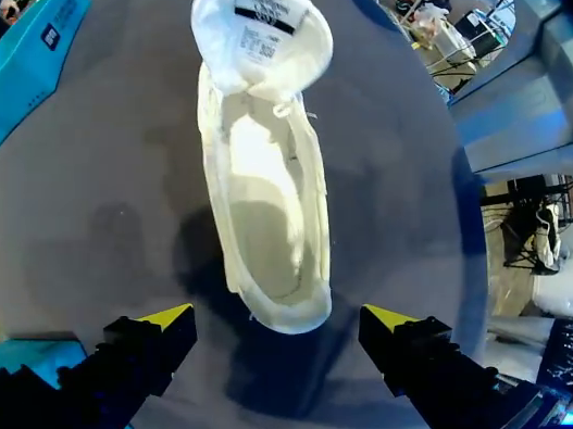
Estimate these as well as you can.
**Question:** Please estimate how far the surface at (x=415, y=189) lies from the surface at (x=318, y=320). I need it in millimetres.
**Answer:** 232

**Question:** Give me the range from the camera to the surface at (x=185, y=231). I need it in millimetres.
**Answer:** 218

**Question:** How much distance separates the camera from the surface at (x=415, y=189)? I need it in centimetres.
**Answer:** 26.2

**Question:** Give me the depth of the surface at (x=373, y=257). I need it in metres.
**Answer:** 0.245

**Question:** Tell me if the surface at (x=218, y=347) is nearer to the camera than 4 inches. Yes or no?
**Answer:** no

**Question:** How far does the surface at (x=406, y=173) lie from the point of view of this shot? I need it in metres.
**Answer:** 0.262

